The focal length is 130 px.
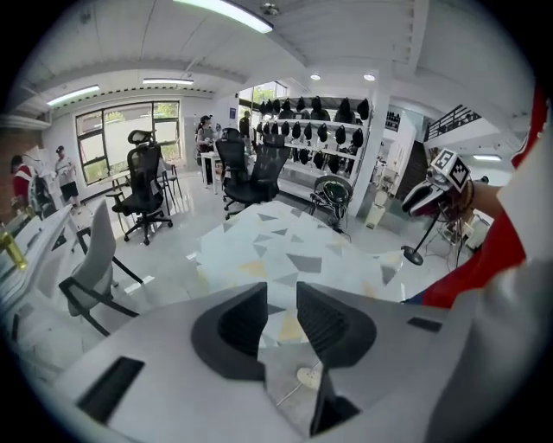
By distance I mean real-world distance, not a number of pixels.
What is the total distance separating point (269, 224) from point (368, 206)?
3.27m

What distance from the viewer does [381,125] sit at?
1.50m

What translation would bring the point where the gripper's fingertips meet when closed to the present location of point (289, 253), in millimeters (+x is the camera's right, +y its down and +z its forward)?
(20, 50, 288)

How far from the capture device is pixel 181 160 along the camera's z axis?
377.5cm

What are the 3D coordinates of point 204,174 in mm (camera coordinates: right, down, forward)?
(-1635, -988, 2510)

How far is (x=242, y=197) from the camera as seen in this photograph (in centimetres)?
130.0

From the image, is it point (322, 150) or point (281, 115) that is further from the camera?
point (281, 115)

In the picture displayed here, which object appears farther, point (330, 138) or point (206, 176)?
point (206, 176)

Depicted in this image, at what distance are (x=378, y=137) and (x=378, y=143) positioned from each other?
101 mm

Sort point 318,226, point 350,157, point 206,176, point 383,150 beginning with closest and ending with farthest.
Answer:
point 318,226 < point 350,157 < point 206,176 < point 383,150

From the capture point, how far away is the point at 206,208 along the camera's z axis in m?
1.94

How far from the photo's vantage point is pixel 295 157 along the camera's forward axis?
95.05 inches

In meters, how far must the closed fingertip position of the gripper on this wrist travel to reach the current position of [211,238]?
0.44

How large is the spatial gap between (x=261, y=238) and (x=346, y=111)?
2040 mm

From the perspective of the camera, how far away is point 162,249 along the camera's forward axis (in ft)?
3.60

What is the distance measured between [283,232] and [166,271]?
1208 millimetres

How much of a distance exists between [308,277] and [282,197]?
94.17 inches

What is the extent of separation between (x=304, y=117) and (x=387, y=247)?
2477 mm

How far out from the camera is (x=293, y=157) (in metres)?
2.48

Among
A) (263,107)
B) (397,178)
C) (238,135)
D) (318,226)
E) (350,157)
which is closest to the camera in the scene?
(318,226)

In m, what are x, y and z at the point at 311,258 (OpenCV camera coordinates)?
(0.095, 0.116, 0.378)

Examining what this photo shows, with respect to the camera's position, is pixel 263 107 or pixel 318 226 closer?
pixel 318 226

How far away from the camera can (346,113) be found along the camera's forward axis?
4.577 ft

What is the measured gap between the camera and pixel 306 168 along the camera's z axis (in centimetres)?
213.1

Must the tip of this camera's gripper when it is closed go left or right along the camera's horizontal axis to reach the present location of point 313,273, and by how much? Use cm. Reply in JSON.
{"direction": "right", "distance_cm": 8.1}

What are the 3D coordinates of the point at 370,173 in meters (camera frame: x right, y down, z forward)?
(1.564, -0.805, 1.927)

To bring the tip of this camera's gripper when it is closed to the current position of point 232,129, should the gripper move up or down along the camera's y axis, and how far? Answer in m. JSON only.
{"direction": "up", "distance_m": 1.161}
